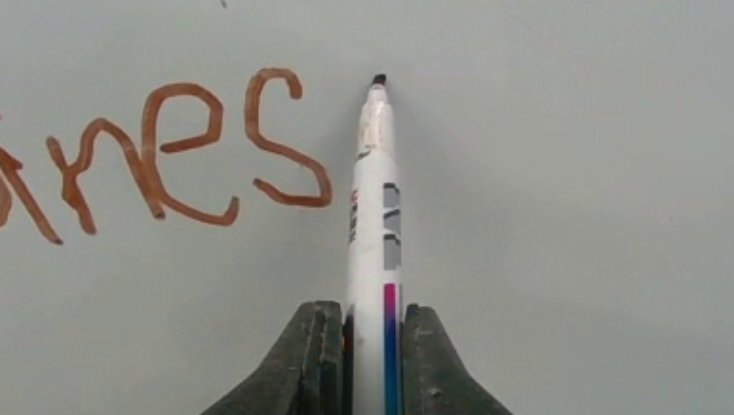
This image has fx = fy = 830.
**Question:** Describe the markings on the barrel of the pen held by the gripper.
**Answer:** It has grey and dark printed markings, with a stripe below that fades from pink to blue.

**Question:** What's the camera's distance to the marker at pixel x=375, y=216? (in mm) Answer in a sentence.
**Answer:** The marker at pixel x=375, y=216 has a depth from the camera of 158 millimetres.

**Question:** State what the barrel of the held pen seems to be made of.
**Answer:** White plastic

**Question:** If you stretched a string from the marker at pixel x=375, y=216 straight to the surface at x=57, y=244, how long would it be? (in mm) Answer in a sentence.
**Answer:** The direct distance between the marker at pixel x=375, y=216 and the surface at x=57, y=244 works out to 103 millimetres.

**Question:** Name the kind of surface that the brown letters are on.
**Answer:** A whiteboard or similar smooth, pale surface

**Question:** What distance is the surface at x=550, y=315 from the camera at? (in mm) Answer in a sentence.
**Answer:** The distance between the lens and the surface at x=550, y=315 is 241 millimetres.

